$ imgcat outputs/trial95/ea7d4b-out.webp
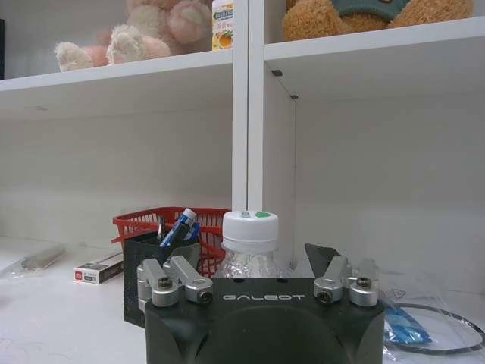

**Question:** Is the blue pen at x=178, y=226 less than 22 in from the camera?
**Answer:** Yes.

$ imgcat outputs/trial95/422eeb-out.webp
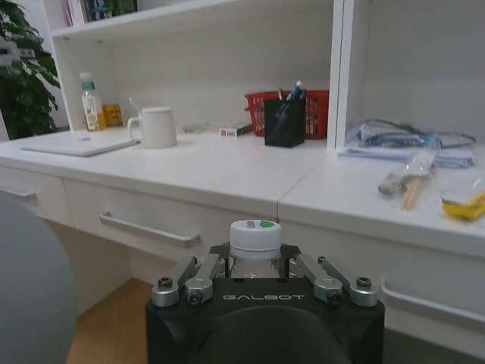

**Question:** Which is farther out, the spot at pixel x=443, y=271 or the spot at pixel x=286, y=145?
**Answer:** spot at pixel x=286, y=145

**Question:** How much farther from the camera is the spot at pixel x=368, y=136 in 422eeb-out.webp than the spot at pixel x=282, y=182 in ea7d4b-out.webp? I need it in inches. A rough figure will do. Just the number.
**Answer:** 7

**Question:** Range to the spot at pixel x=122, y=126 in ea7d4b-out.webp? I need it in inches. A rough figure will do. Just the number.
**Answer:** 27

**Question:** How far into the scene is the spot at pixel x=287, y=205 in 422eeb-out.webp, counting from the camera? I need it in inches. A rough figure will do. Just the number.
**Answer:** 15

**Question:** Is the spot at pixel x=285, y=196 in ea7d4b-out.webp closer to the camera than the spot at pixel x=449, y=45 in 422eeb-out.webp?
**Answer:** Yes.

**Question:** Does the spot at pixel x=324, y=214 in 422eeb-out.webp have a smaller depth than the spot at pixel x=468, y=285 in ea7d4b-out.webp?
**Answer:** Yes.

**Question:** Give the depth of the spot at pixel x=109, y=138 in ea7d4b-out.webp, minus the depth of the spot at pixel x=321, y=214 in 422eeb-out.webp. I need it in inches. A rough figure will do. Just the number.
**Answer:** 14

